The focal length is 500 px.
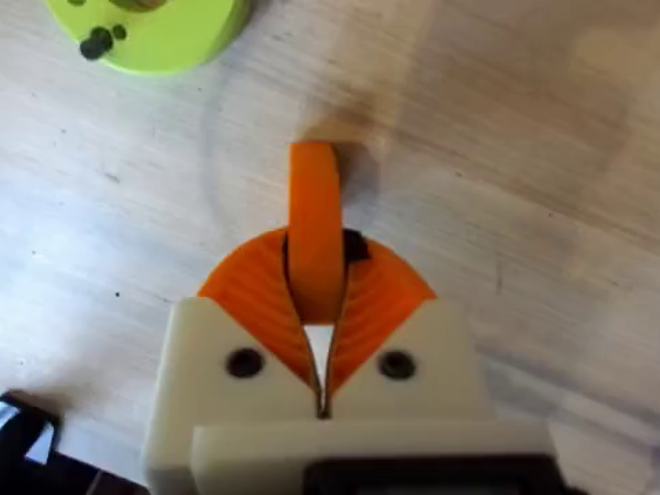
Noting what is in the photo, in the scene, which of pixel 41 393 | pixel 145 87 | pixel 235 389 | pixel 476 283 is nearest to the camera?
pixel 235 389

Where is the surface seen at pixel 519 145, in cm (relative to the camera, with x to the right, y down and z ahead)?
(8.5, -4.6, 23.0)

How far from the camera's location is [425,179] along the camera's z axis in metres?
0.24

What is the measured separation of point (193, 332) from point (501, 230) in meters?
0.16

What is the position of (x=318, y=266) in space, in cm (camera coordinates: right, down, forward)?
(-0.4, 0.7, 18.0)

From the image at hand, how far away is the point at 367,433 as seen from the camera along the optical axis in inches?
4.18

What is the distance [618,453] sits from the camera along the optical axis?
29.3 cm

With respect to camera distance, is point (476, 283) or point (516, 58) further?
point (476, 283)

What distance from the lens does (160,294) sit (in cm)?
28.5

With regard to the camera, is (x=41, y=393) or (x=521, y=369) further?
(x=41, y=393)

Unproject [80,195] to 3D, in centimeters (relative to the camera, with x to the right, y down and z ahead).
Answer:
(-13.3, -2.8, 26.4)

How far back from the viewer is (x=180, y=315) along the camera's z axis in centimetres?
14.9

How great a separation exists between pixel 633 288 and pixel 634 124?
0.265ft

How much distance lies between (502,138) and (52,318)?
272mm

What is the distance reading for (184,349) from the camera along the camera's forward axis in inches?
5.42

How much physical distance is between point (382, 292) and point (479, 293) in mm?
111

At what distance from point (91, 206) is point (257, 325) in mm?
160

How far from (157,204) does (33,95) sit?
7.9 cm

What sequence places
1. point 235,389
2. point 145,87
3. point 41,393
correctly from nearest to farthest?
point 235,389, point 145,87, point 41,393

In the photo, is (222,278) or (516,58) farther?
(516,58)

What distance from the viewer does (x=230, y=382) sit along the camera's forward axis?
0.13 m

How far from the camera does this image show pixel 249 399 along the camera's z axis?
0.406 ft

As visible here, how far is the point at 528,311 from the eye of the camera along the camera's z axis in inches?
10.36
